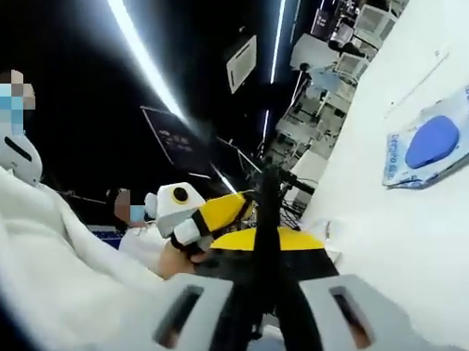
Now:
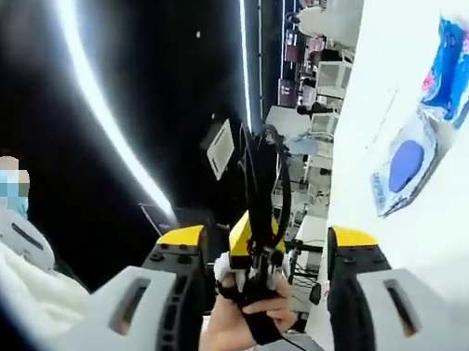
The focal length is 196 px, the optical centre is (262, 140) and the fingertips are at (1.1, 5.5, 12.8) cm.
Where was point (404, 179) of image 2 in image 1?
[425, 158]
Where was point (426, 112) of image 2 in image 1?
out of view
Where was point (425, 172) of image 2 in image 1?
[454, 162]
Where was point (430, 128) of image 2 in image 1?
out of view
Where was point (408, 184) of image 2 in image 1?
[429, 166]
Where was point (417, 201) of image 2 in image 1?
[433, 189]
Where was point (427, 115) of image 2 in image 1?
out of view
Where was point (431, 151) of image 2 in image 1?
out of view
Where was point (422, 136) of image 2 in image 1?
[463, 119]
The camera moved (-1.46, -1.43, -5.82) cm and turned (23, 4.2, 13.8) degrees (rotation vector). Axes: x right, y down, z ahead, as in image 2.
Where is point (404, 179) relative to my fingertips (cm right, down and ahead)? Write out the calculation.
In image 1: (425, 158)
Lens distortion: too large to triangulate
Depth by eye ~ 26.0 cm
Right of the camera ~ 23.6 cm
Down from the camera ~ 6.6 cm
Offset = (right, down, depth) - fingertips = (23.6, 6.6, 26.0) - (1.1, 5.5, 12.8) = (22.5, 1.1, 13.2) cm
Between the fingers? no
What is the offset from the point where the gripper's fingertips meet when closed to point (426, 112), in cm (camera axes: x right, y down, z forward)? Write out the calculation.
In image 1: out of view, so can't triangulate
Depth by eye ~ 20.2 cm
Right of the camera ~ 23.1 cm
Down from the camera ~ -3.9 cm
Offset = (right, down, depth) - fingertips = (23.1, -3.9, 20.2) - (1.1, 5.5, 12.8) = (22.0, -9.4, 7.4) cm
Between the fingers? no
